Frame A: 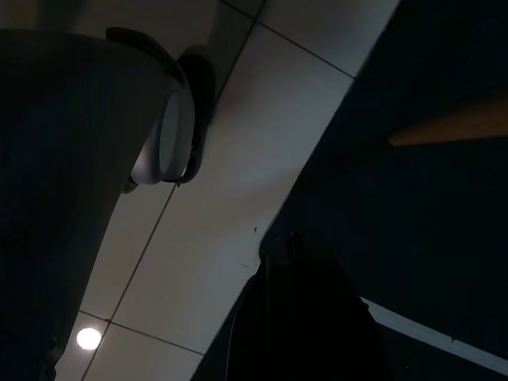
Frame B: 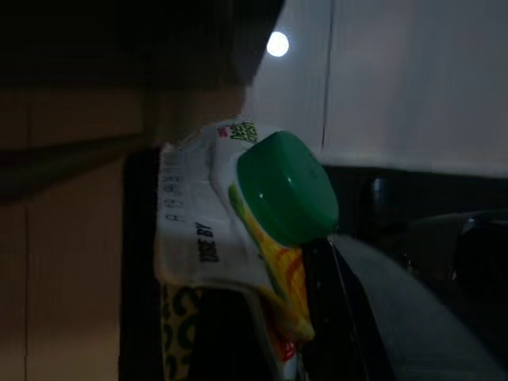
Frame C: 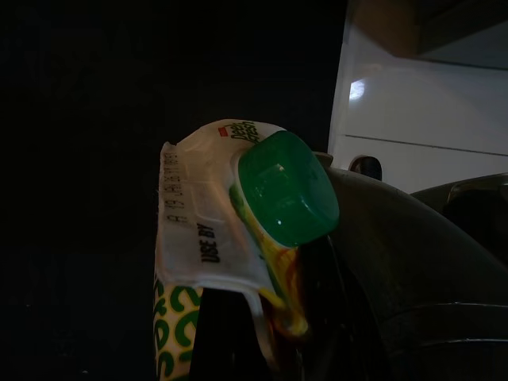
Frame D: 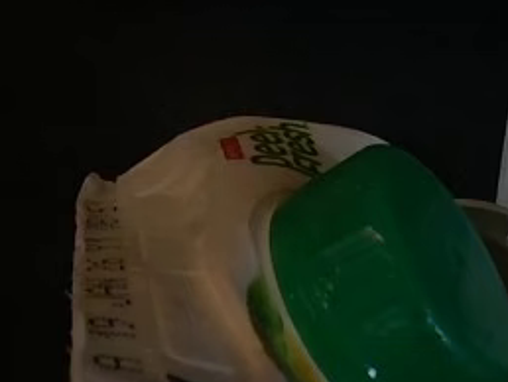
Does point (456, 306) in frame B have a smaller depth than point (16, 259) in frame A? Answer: no
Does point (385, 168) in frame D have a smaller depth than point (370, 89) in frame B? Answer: yes
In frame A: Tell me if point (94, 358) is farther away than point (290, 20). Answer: yes
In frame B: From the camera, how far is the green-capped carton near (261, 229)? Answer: 8.1 cm
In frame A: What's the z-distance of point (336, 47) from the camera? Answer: 52.7 cm
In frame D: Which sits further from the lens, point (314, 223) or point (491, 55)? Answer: point (491, 55)
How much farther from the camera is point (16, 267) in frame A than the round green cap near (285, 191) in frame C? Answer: 4.3 cm
